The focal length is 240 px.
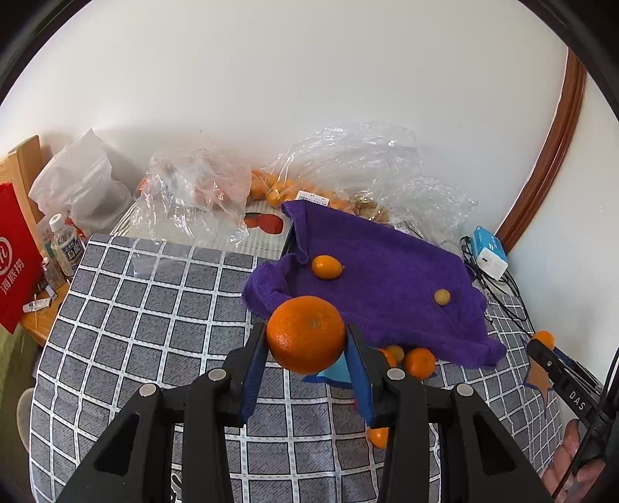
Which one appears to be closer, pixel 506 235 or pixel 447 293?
pixel 447 293

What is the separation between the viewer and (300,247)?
1.062ft

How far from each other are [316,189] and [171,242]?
0.855 feet

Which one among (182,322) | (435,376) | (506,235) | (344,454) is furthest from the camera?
(506,235)

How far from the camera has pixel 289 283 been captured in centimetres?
28.8

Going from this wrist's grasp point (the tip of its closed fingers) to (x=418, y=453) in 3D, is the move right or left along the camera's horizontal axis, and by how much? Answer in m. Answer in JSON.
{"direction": "right", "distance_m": 0.028}

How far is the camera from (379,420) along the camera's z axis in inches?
2.42

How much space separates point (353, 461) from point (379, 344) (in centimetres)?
13.7

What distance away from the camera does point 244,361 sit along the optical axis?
0.081 metres

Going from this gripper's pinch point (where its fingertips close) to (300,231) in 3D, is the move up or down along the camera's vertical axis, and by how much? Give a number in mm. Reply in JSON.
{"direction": "up", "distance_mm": 87}

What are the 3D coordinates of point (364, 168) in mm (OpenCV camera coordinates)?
(114, -193, 425)

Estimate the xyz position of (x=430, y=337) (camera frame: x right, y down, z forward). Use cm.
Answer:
(15.1, 8.4, 25.1)

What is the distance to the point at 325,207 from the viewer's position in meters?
0.386

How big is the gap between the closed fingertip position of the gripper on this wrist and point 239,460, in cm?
14.2

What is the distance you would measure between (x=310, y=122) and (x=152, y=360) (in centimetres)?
45.5

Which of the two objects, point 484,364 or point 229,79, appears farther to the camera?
point 229,79

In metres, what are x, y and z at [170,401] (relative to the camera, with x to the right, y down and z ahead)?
(-0.047, 0.046, 0.063)

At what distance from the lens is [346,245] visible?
0.380m

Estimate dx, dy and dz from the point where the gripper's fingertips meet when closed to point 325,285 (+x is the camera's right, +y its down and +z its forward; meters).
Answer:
(0.026, -0.012, 0.177)

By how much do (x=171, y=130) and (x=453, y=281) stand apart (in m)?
0.636

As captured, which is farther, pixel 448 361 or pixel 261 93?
pixel 261 93

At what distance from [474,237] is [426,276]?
32.1 centimetres

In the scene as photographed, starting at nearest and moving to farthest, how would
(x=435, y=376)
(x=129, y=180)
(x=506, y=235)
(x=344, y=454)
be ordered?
(x=344, y=454), (x=435, y=376), (x=129, y=180), (x=506, y=235)

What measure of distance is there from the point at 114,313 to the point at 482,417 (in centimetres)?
31.2

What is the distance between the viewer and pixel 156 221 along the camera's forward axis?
27.6 centimetres

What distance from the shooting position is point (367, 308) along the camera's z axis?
30.0 cm

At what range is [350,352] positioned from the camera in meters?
0.099
